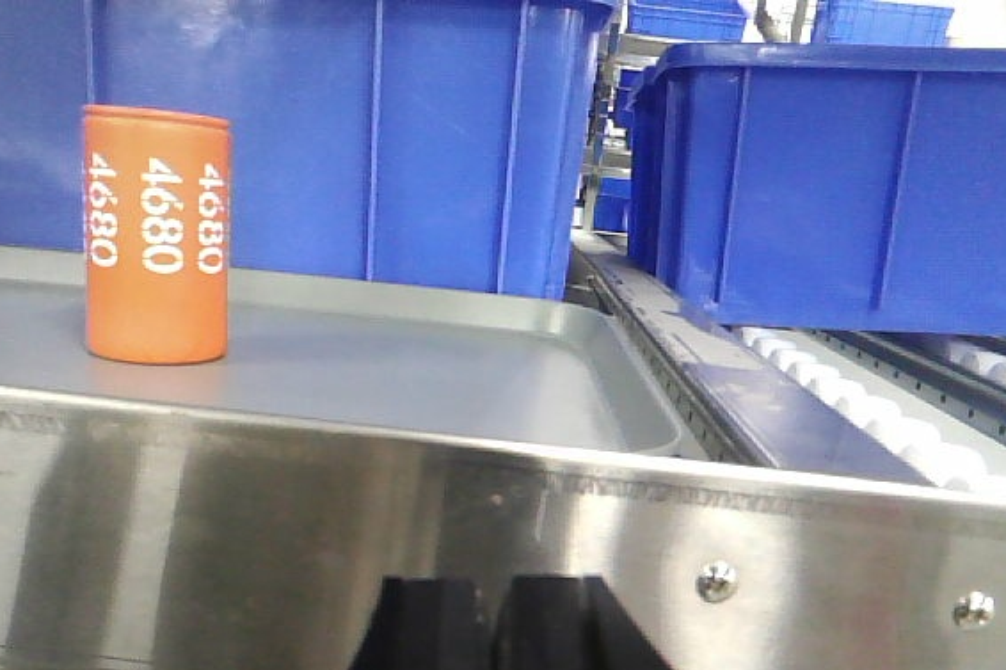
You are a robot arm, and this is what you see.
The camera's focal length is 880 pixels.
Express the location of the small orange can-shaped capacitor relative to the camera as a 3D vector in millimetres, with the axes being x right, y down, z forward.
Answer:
-101, -73, 275
